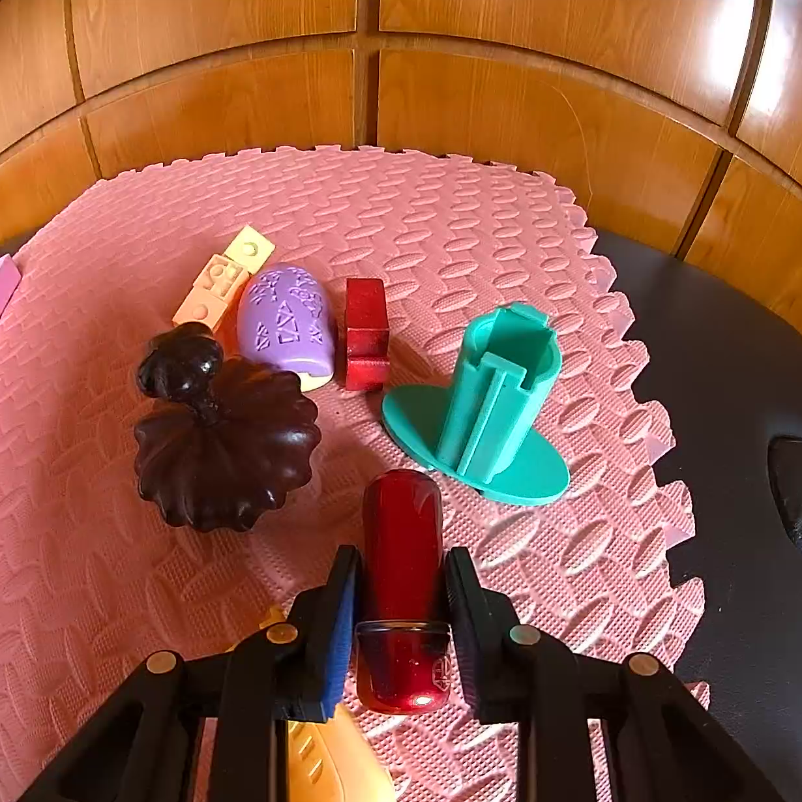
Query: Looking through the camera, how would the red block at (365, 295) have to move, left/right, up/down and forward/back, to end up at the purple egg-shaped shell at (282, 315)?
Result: Left by 3.3 cm, then down by 0.8 cm, then back by 0.3 cm.
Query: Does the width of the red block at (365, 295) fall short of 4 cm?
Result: Yes.
